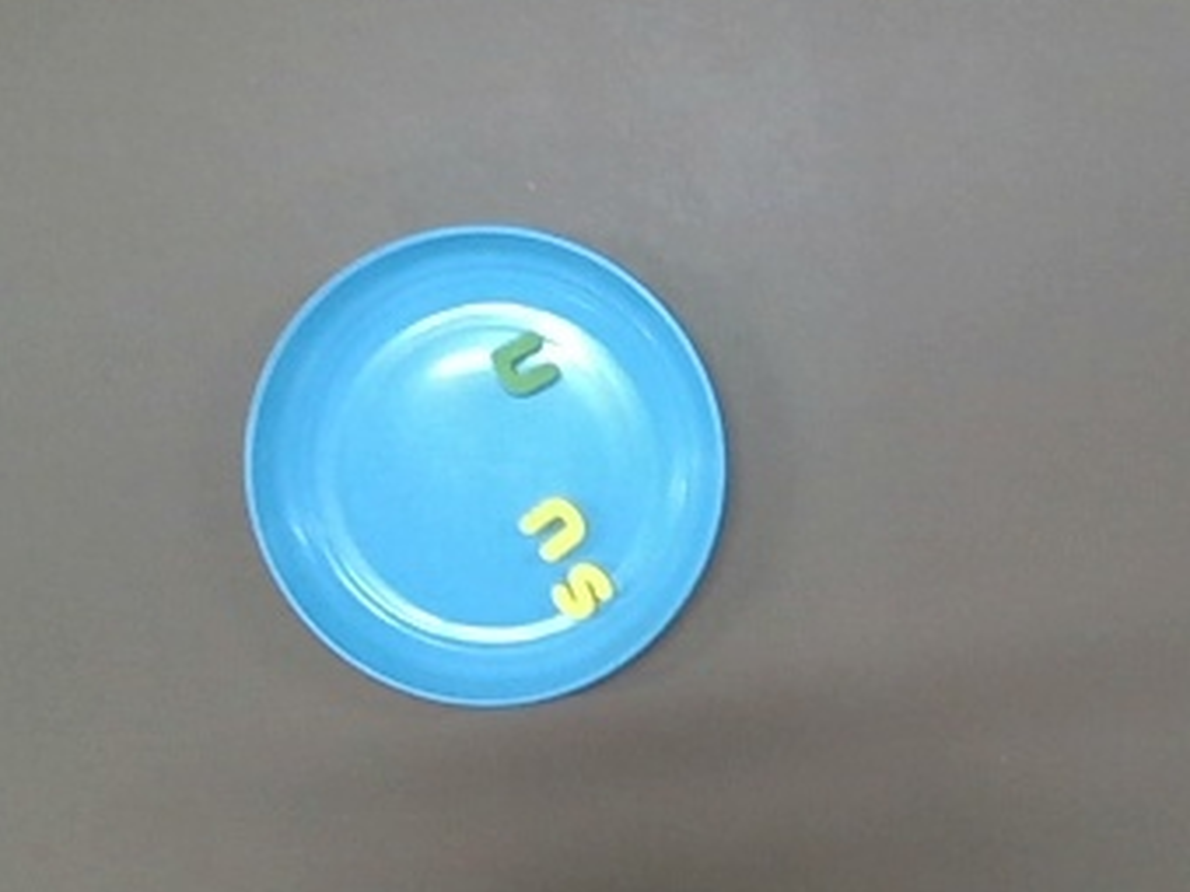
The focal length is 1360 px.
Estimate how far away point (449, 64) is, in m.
0.57
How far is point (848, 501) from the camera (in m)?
0.58
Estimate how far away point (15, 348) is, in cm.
58.2
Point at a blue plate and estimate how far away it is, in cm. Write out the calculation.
Position in the image: (481, 435)
Edges: (246, 466), (722, 466)
Size in pixels = 722 - 246 = 476 px
Real size: about 19.7 cm
Distance from the camera = focal length * real size / size in pixels = 1360 * 19.7 / 476 = 56.3 cm
